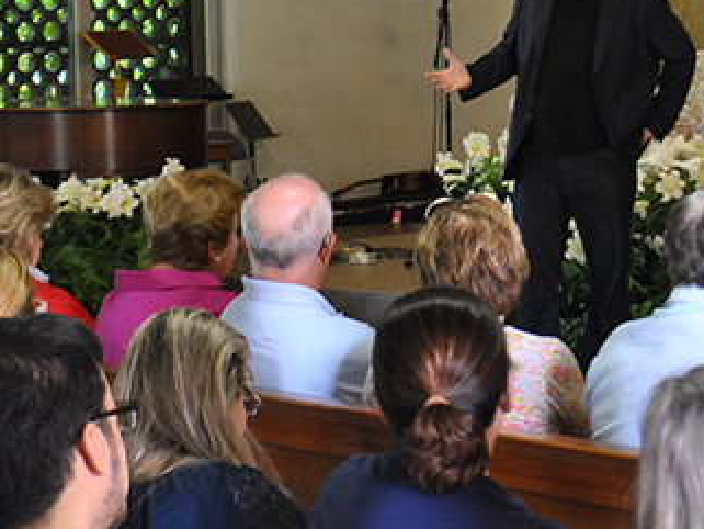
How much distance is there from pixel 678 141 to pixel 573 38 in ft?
1.54

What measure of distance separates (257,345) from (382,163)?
7.25 meters

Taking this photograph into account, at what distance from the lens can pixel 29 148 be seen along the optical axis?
6.56 meters

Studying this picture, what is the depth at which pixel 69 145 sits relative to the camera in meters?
6.59

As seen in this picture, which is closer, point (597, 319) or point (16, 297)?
point (16, 297)

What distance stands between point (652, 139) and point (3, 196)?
197 cm

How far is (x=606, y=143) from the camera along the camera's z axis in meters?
4.39

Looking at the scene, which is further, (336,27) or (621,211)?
(336,27)

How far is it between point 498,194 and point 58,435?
141 inches

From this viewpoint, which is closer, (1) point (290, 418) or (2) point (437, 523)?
(2) point (437, 523)

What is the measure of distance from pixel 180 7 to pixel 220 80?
20.9 inches

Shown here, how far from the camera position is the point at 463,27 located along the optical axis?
10.4 m

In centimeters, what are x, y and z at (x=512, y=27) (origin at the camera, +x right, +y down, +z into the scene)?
(50, -74, 464)

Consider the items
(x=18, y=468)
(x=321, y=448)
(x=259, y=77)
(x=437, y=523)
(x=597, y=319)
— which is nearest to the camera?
(x=18, y=468)

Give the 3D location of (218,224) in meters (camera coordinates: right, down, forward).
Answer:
(-0.32, -0.09, 3.48)

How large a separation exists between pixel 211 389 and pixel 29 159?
474 centimetres

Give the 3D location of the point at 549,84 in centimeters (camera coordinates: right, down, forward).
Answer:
(59, -54, 445)

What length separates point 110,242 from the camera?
4781 millimetres

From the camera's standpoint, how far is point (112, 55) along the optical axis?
777 cm

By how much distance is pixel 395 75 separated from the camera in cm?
1018

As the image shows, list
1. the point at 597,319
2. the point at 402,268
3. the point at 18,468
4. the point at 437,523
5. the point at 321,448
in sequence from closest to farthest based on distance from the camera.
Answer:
the point at 18,468 < the point at 437,523 < the point at 321,448 < the point at 597,319 < the point at 402,268

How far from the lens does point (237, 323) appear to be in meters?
2.98

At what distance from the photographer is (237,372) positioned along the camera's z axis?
2.05 metres
